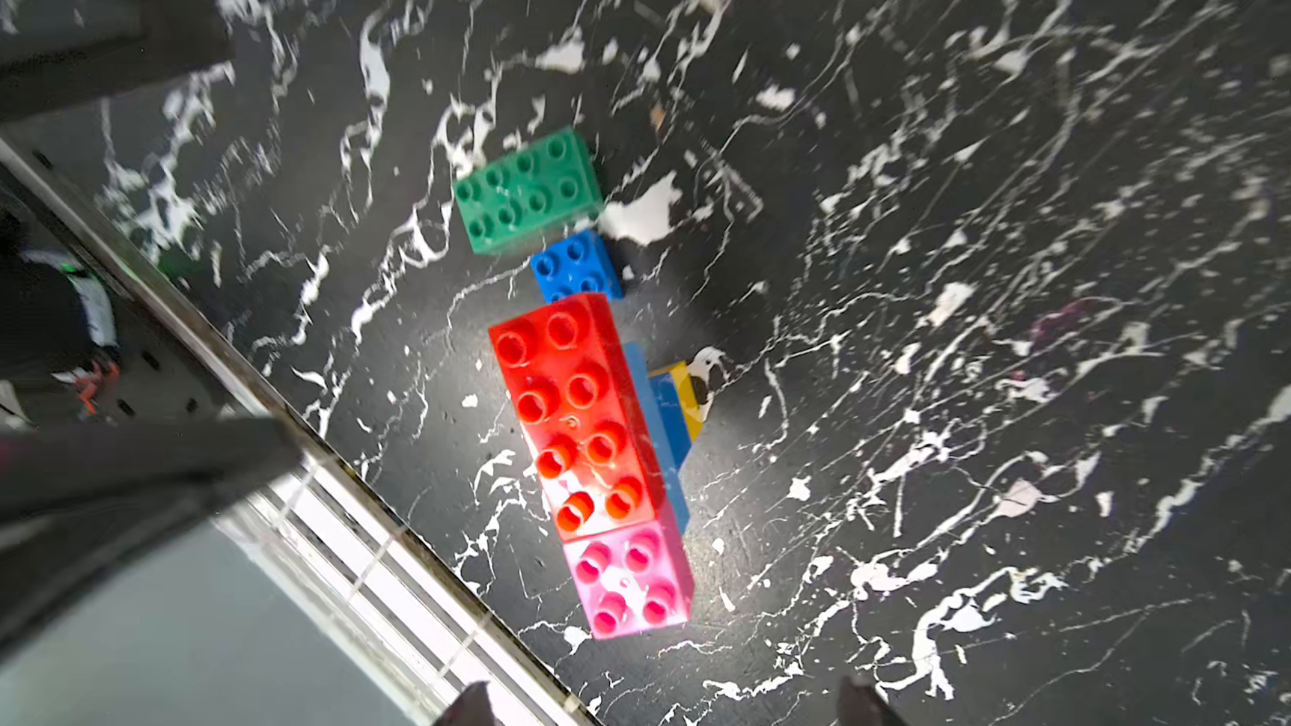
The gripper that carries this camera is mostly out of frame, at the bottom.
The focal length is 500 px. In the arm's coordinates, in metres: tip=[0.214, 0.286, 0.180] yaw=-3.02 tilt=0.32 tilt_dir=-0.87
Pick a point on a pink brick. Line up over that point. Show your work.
Pink brick: at (628, 565)
Going straight down, the gripper lands at: (732, 461)
Gap right in the image ≈ -0.023 m
Gap up in the image ≈ 0.001 m
Image right, in the arm's axes = (cos(yaw), sin(yaw)) = (cos(-3.02), sin(-3.02)) = (-0.993, -0.121)
Image up, in the arm's axes = (-sin(yaw), cos(yaw)) = (0.121, -0.993)
Move = gap right × image right + gap up × image up = -0.023 × (-0.993, -0.121) + 0.001 × (0.121, -0.993) = (0.023, 0.002) m
Goal = tip + move = (0.214, 0.286) + (0.023, 0.002) = (0.237, 0.288) m
Distance to move = √(0.023² + 0.002²) = 0.023 m
Lined up already (within 0.02 m)? 0.023 ≥ 0.02, so no
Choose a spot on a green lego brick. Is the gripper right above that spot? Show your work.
Green lego brick: at (533, 191)
Going straight down, the gripper lands at: (732, 461)
Gap right in the image ≈ -0.091 m
Gap up in the image ≈ 0.119 m
Image right, in the arm's axes = (cos(yaw), sin(yaw)) = (cos(-3.02), sin(-3.02)) = (-0.993, -0.121)
Image up, in the arm's axes = (-sin(yaw), cos(yaw)) = (0.121, -0.993)
Move = gap right × image right + gap up × image up = -0.091 × (-0.993, -0.121) + 0.119 × (0.121, -0.993) = (0.105, -0.107) m
Goal = tip + move = (0.214, 0.286) + (0.105, -0.107) = (0.319, 0.179) m
Distance to move = √(0.105² + (-0.107)²) = 0.150 m
Lined up (within 0.02 m)? 0.150 ≥ 0.02, so no
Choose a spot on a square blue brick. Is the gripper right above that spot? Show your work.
Square blue brick: at (573, 266)
Going straight down, the gripper lands at: (732, 461)
Gap right in the image ≈ -0.076 m
Gap up in the image ≈ 0.090 m
Image right, in the arm's axes = (cos(yaw), sin(yaw)) = (cos(-3.02), sin(-3.02)) = (-0.993, -0.121)
Image up, in the arm's axes = (-sin(yaw), cos(yaw)) = (0.121, -0.993)
Move = gap right × image right + gap up × image up = -0.076 × (-0.993, -0.121) + 0.090 × (0.121, -0.993) = (0.086, -0.080) m
Goal = tip + move = (0.214, 0.286) + (0.086, -0.080) = (0.300, 0.206) m
Distance to move = √(0.086² + (-0.080)²) = 0.117 m
Lined up (within 0.02 m)? 0.117 ≥ 0.02, so no
